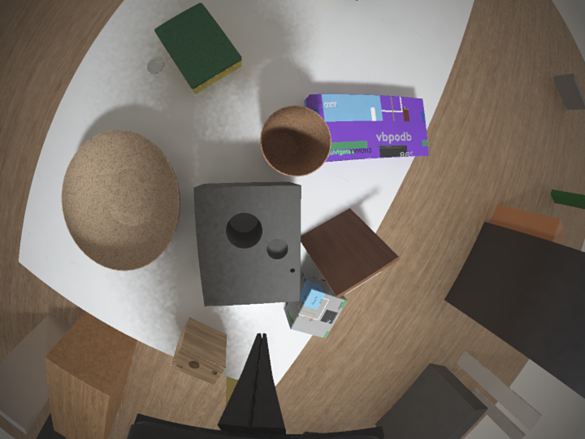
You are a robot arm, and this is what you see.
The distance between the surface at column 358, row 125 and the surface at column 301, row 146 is 3.1 inches.
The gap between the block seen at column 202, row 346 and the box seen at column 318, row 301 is 3.9 inches.
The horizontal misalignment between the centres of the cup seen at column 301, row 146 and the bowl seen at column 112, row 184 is 8.4 inches.
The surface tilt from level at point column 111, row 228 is 31°.
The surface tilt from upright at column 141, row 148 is 46°.
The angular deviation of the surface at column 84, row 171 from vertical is 43°.
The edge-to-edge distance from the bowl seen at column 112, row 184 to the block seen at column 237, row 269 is 0.8 inches.
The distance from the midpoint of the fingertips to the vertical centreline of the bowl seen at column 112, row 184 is 6.7 inches.
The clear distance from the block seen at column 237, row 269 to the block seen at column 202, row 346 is 2.8 inches.
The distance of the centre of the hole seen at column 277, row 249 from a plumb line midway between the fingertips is 1.1 inches.
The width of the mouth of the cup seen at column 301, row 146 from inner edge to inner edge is 2.6 inches.
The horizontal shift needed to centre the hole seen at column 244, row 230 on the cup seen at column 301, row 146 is 4.1 inches.
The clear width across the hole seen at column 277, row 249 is 0.9 inches.
